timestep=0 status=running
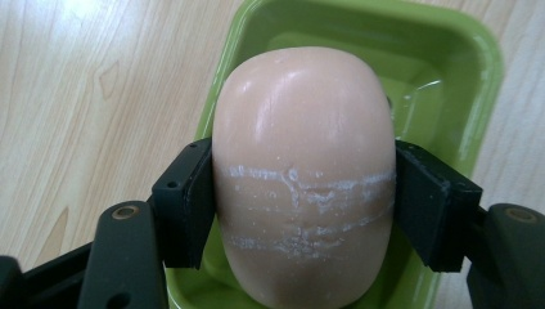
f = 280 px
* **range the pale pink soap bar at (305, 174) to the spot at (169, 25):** 12.6 cm
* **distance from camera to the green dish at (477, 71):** 8.9 cm
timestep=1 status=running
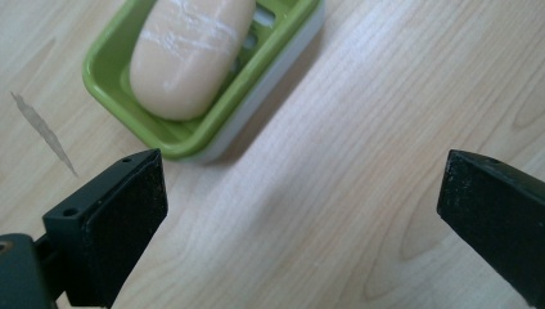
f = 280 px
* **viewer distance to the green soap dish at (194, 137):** 13.8 cm
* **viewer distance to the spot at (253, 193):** 16.4 cm
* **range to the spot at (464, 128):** 14.8 cm
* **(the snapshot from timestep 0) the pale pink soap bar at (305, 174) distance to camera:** 6.7 cm
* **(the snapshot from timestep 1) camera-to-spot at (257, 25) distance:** 17.1 cm
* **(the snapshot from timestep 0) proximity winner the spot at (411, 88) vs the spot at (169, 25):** The spot at (411, 88)
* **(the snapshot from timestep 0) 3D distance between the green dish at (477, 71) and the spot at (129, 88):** 15.6 cm
